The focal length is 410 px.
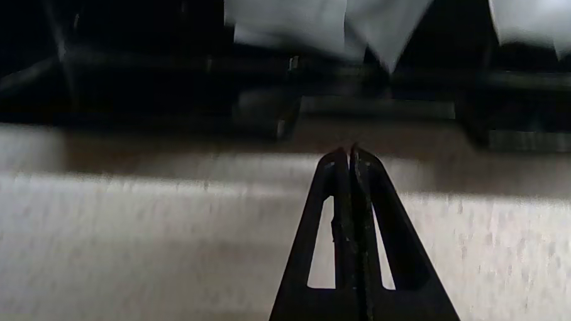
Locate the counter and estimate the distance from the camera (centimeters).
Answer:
(100, 235), 17.9 centimeters

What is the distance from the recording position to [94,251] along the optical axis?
183mm

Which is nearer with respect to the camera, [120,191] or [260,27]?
[260,27]

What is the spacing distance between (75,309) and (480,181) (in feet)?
0.64

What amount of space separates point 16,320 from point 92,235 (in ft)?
0.24

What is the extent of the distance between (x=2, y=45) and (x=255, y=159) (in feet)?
0.27

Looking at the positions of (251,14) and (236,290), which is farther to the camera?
(236,290)

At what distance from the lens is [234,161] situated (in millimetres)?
159

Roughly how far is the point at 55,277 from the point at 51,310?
0.02 m

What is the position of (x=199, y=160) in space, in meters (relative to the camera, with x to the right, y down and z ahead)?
(-0.033, 0.000, 0.160)

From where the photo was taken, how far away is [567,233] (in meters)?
0.16

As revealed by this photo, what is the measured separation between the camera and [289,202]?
164 millimetres

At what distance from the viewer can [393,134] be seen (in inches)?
5.83

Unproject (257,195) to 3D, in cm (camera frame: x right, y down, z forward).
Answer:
(-1.1, 1.4, 16.4)

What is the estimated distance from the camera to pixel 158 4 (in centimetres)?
12.9

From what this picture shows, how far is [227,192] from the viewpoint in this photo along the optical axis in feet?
0.54

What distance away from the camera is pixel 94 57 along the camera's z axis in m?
0.14

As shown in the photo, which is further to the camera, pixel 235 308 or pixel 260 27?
pixel 235 308
